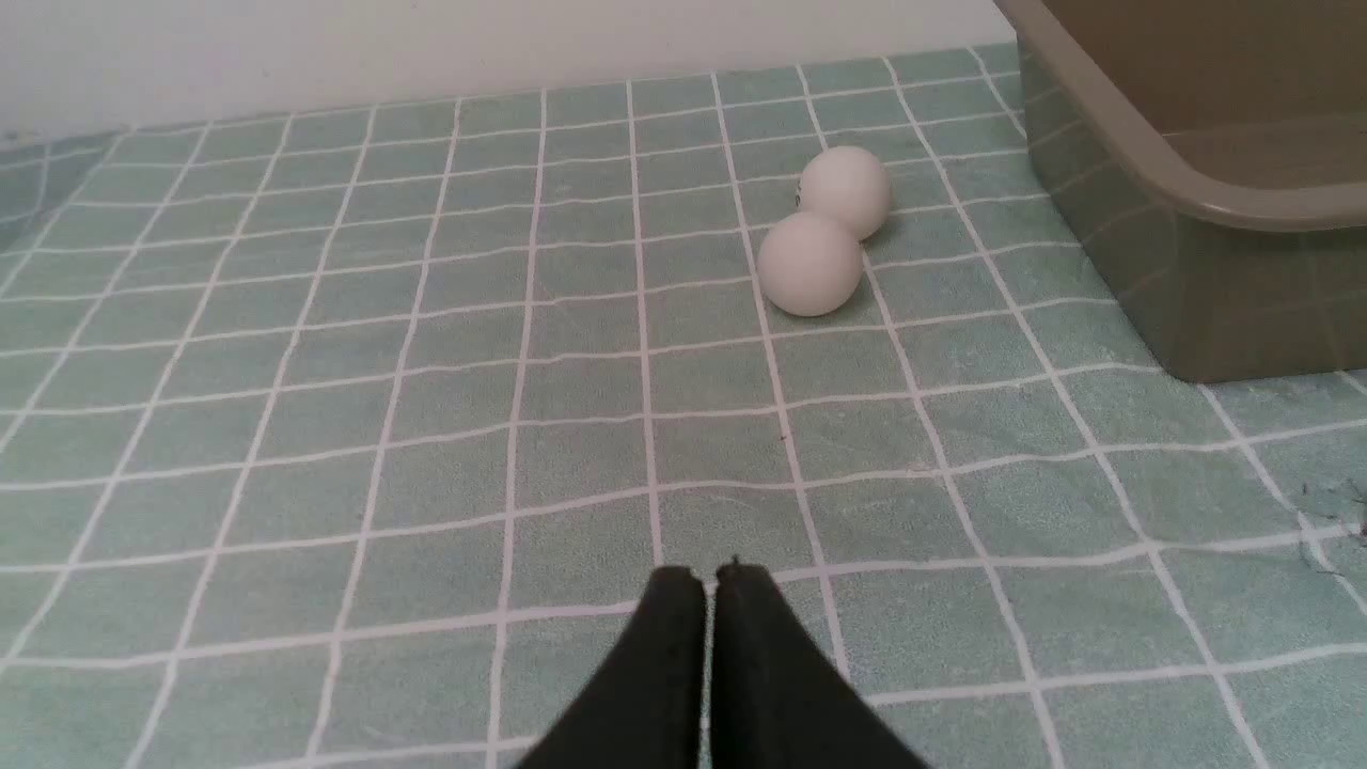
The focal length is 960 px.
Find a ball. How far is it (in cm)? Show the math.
Pixel: (842, 185)
Edge pixels: (806, 166), (889, 209)
Size in the image = sqrt((889 - 806)**2 + (209 - 166)**2) = 93 px
Physical size ~ 3.9 cm
Distance from the camera = focal length * physical size / size in the image = 960 * 3.9 / 93 = 40.3 cm
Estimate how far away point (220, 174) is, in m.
0.501
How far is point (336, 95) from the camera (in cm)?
54.8
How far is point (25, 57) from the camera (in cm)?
52.5
